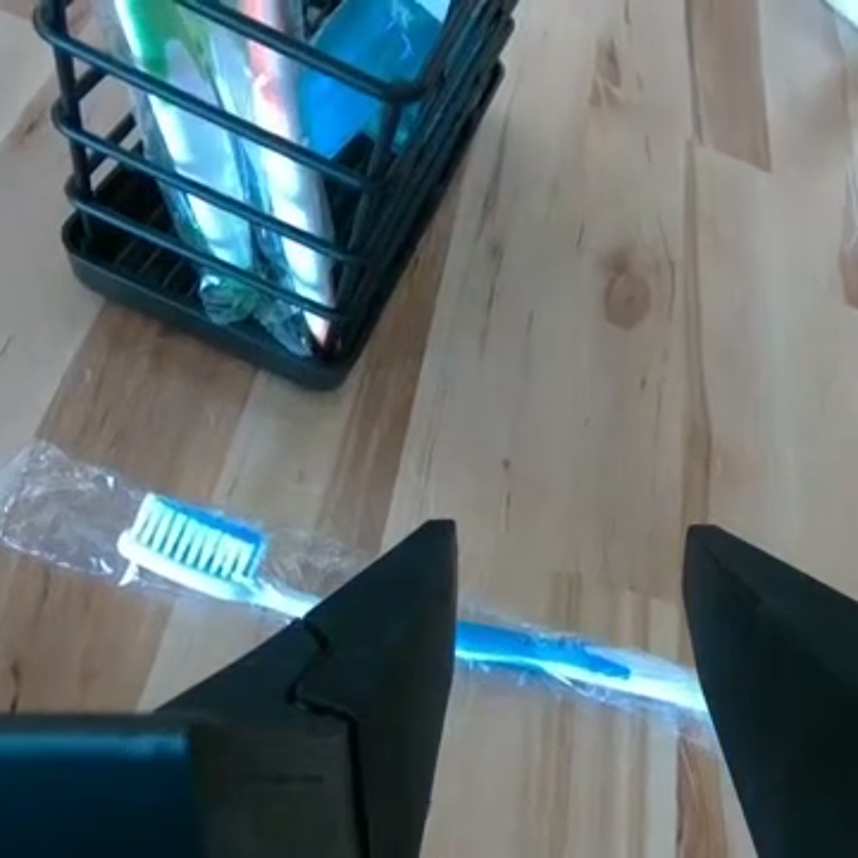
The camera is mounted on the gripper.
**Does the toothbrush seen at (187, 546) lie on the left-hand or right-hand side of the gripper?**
left

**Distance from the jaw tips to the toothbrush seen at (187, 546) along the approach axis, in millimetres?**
58

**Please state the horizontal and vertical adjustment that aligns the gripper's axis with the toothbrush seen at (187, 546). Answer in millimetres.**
81 left, 28 down

